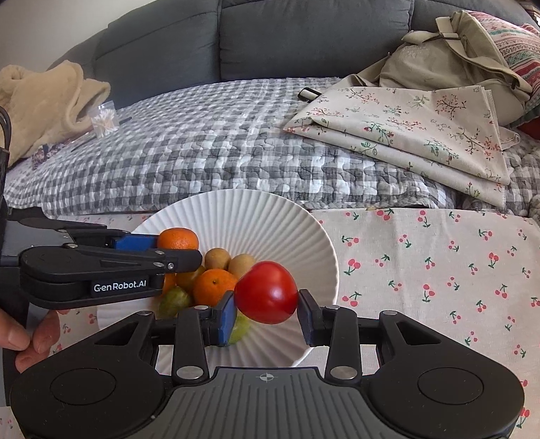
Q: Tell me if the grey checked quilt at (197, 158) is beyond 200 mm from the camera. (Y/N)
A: Y
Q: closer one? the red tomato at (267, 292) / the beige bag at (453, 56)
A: red tomato
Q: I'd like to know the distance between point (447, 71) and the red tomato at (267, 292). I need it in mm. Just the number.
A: 547
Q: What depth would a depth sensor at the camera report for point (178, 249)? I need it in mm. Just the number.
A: 203
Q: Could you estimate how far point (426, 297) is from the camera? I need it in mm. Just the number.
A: 197
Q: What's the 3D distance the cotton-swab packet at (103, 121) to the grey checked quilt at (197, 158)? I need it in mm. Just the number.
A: 390
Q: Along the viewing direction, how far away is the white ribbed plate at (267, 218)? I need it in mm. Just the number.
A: 262
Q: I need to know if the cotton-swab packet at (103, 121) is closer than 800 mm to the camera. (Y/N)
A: Y
